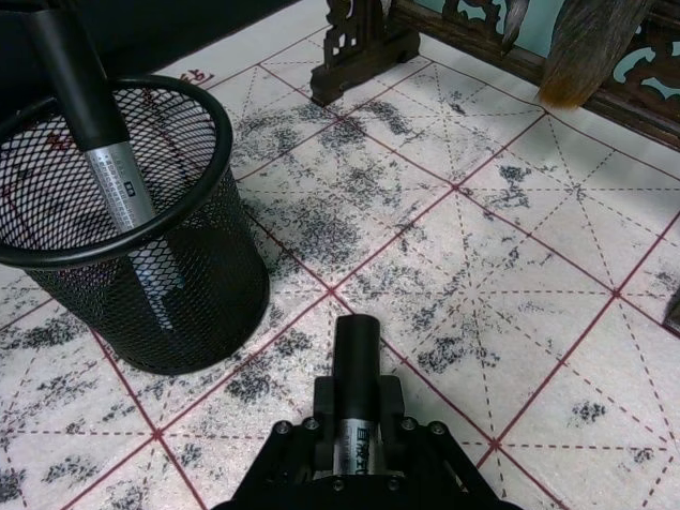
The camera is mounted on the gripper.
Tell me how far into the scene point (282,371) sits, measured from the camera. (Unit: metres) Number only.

0.189

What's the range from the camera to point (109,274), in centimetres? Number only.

12.6

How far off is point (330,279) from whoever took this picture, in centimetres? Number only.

21.6

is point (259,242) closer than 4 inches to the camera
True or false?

false

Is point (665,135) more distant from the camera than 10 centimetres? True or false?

true

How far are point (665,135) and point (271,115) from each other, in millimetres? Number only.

226

